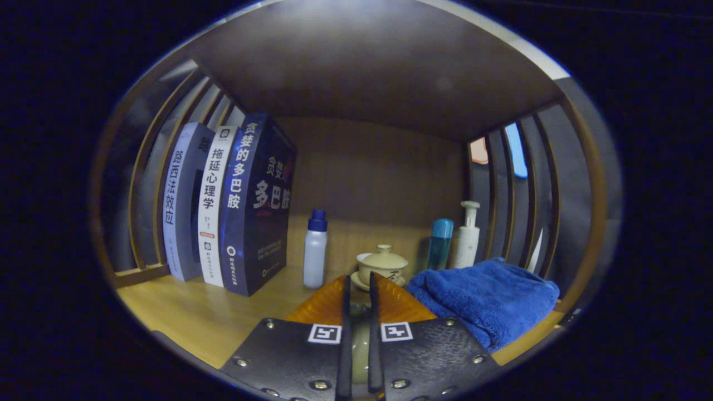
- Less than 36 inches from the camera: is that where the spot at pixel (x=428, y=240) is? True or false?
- true
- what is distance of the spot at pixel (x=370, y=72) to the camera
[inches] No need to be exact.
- about 8 inches
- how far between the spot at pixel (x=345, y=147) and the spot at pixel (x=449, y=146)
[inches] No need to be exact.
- about 10 inches
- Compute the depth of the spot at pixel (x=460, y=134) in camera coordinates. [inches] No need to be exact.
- about 14 inches
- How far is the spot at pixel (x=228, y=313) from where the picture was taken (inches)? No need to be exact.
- about 5 inches
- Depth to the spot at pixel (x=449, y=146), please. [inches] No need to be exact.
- about 15 inches
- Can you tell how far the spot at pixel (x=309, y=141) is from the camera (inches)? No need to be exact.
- about 14 inches
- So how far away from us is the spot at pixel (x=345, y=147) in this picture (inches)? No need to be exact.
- about 14 inches
